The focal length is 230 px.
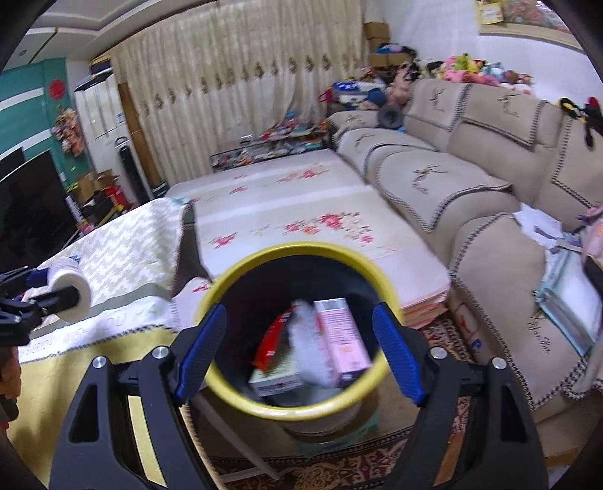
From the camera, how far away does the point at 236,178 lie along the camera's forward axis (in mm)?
2003

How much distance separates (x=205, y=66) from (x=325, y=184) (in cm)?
205.4

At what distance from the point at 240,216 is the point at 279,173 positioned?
687mm

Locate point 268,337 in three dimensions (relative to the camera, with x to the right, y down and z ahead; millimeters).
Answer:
(-44, 130, 314)

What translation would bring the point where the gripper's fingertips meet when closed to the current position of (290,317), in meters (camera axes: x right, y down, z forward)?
(-0.013, 0.069, 0.203)

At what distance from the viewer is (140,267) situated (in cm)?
26.8

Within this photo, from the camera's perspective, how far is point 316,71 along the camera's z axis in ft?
6.92

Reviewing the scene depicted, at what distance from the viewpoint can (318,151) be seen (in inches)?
89.08

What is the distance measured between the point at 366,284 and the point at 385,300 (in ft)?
0.14

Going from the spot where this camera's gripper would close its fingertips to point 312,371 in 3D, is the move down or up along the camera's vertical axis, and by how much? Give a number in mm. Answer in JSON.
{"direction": "down", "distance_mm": 120}

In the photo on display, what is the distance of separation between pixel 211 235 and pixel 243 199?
43.9 cm

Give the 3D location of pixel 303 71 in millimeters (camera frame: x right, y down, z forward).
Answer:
(56, -1999, 2094)

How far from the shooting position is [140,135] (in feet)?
6.73

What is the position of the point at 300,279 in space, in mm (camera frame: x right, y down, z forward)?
(2, 49, 341)

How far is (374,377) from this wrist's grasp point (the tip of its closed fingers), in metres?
0.11

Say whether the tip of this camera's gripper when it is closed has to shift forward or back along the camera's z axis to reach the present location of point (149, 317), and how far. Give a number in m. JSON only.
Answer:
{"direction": "forward", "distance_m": 0.074}

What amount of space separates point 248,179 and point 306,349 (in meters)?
1.85

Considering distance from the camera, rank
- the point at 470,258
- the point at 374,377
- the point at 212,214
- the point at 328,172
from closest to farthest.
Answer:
the point at 374,377, the point at 470,258, the point at 212,214, the point at 328,172

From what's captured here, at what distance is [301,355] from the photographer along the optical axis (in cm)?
28.4

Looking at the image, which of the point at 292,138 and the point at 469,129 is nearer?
the point at 469,129

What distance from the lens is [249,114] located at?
7.872ft

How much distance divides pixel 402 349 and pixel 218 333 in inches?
3.25

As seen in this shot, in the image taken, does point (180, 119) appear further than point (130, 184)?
Yes

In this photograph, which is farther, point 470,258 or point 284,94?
point 284,94

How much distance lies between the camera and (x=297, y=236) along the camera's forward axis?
3.788 ft

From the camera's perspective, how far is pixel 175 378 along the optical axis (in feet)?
0.20

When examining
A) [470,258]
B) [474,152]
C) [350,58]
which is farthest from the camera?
[350,58]
